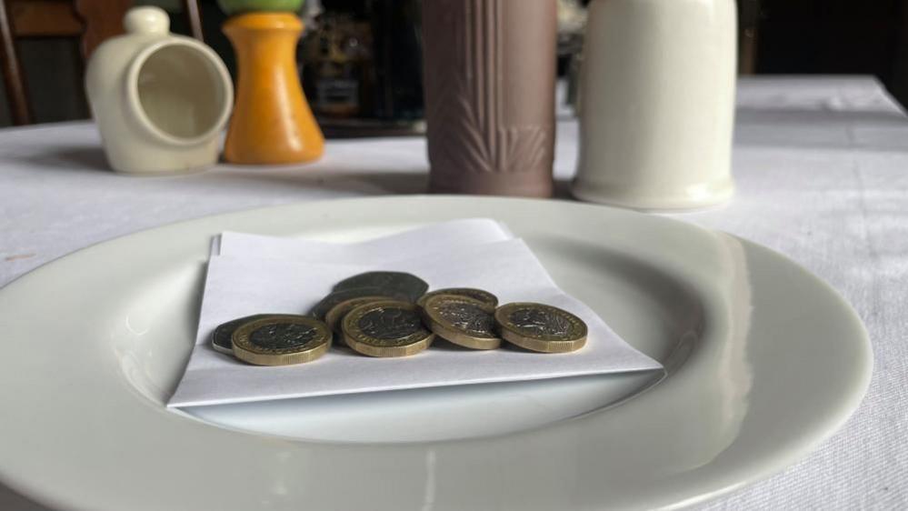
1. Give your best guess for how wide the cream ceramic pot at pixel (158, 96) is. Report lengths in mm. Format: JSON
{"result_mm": 71}
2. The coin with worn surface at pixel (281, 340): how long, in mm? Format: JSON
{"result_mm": 23}
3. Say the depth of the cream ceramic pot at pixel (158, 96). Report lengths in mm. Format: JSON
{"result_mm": 528}
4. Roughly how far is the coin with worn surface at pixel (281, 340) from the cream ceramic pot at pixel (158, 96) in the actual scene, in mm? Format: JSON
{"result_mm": 291}
